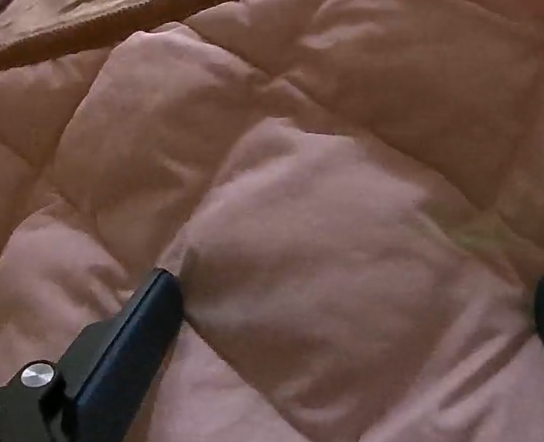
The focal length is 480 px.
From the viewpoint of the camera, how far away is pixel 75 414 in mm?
71

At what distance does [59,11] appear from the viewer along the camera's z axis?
2.104 ft

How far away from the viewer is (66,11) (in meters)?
0.617

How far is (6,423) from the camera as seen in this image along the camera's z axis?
6.3 centimetres

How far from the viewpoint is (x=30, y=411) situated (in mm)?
66

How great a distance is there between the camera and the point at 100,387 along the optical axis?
7.9 centimetres
